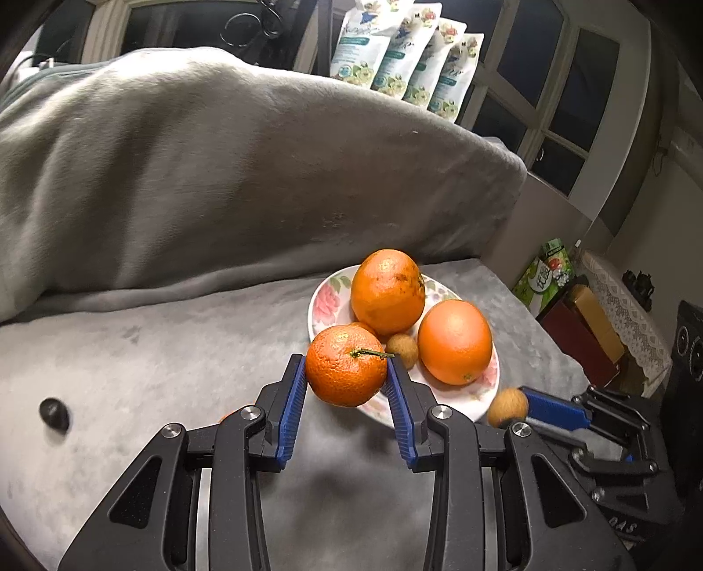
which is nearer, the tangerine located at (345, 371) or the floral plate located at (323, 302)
It looks like the tangerine is nearer.
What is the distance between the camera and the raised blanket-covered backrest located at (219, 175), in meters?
0.166 meters or so.
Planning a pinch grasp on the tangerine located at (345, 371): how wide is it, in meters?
Maybe 0.034 meters.
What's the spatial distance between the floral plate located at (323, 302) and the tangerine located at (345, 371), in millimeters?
My estimate is 124 millimeters.
